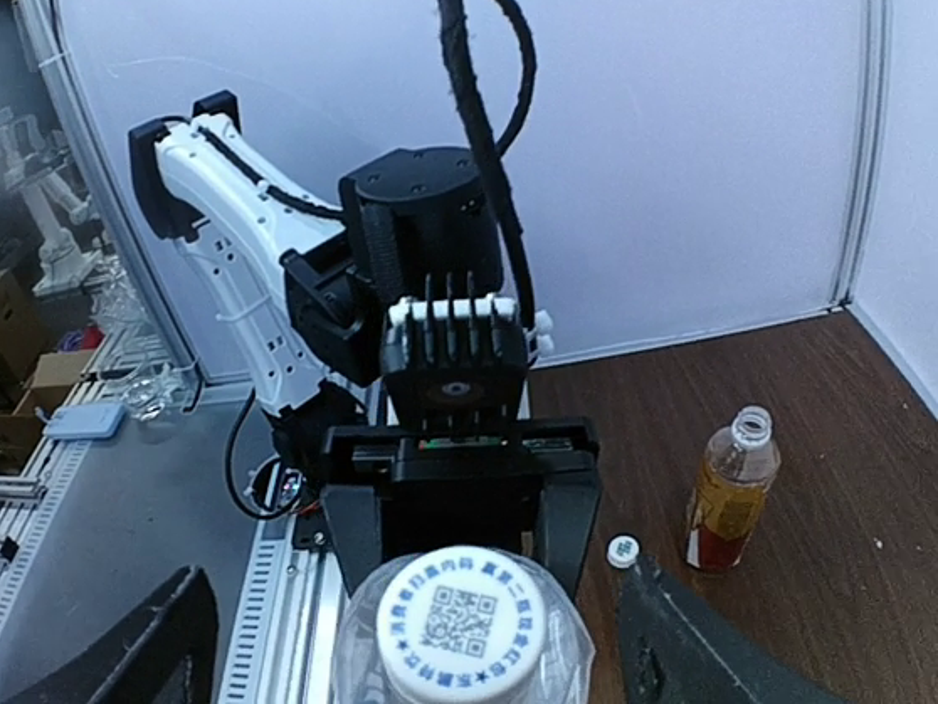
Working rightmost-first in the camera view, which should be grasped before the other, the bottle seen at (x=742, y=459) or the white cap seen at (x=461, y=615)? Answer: The bottle
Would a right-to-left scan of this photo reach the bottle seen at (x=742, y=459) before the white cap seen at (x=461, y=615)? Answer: Yes
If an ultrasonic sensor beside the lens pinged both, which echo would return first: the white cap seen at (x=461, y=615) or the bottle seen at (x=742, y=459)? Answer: The white cap
